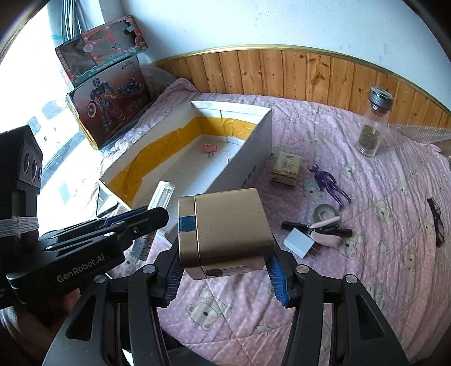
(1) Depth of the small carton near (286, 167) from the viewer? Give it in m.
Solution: 0.332
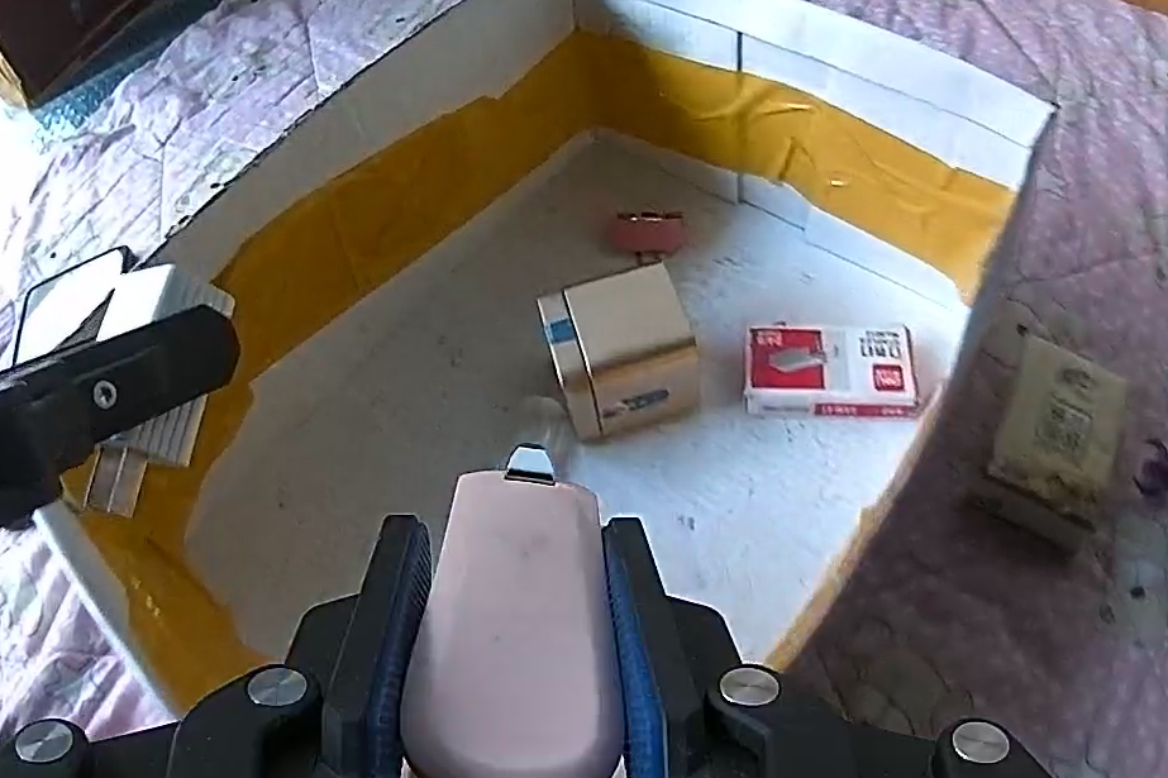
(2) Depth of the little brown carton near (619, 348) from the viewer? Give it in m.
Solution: 0.272
